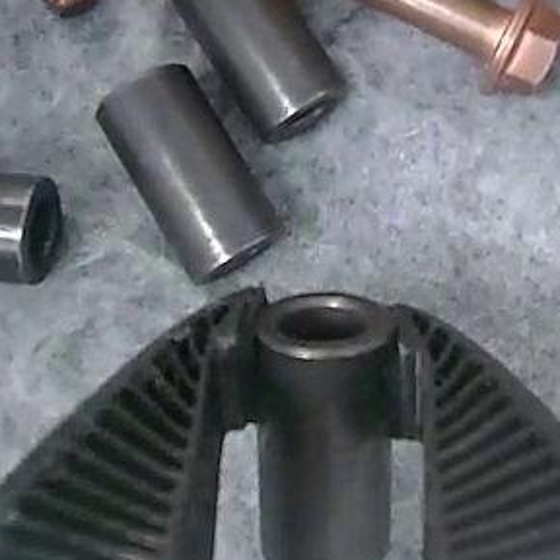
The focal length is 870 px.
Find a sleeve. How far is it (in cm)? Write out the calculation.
Pixel: (319, 473)
Endpoints: (257, 438), (393, 438)
Size in the image = 393 - 257 = 136 px
True size ≈ 1.8 cm
Depth = focal length · true size / size in the image = 870 · 1.8 / 136 = 11.5 cm
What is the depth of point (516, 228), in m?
0.160
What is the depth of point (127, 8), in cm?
16.1
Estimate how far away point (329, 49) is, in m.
0.164
